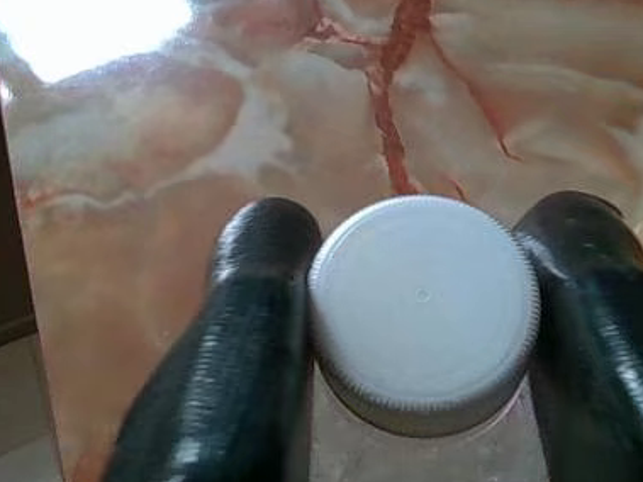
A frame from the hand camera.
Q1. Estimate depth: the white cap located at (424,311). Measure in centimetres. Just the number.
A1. 8.4

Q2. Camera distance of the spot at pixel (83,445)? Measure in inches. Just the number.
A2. 8.9

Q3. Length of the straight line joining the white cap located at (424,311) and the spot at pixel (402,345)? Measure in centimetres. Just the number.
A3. 0.5

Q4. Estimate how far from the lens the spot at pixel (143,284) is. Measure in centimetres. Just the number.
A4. 25.2

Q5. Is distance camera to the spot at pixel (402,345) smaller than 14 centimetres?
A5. Yes.

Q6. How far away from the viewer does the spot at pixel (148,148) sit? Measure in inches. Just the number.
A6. 11.1

